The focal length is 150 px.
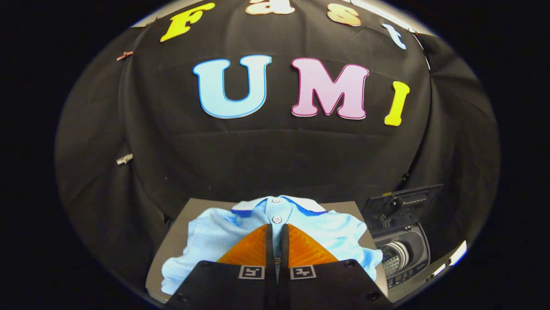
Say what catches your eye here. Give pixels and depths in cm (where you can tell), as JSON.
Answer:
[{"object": "light blue shirt", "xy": [210, 237]}, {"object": "small washing machine", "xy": [405, 256]}, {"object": "grey tabletop", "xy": [182, 223], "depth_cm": 23.3}]

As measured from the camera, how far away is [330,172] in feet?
2.481

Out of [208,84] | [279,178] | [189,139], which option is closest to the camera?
[208,84]

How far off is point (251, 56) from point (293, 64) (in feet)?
0.571

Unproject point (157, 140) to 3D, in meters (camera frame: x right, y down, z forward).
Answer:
(-0.608, -0.096, 0.628)

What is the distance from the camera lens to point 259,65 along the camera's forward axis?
1.689 ft

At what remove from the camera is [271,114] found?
0.614 metres

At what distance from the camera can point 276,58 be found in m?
0.502

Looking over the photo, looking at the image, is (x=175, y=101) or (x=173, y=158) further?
(x=173, y=158)

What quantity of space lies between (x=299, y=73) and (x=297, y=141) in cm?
33.9

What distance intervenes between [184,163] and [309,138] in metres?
0.638

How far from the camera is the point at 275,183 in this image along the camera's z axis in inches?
30.27

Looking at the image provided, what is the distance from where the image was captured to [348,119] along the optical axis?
2.074 feet

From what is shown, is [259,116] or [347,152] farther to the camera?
[347,152]

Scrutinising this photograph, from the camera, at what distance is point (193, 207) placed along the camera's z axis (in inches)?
10.94

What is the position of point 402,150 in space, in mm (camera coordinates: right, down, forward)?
(785, -47, 715)

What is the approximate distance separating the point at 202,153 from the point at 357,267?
29.29 inches

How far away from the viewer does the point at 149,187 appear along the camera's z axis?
2.293 ft
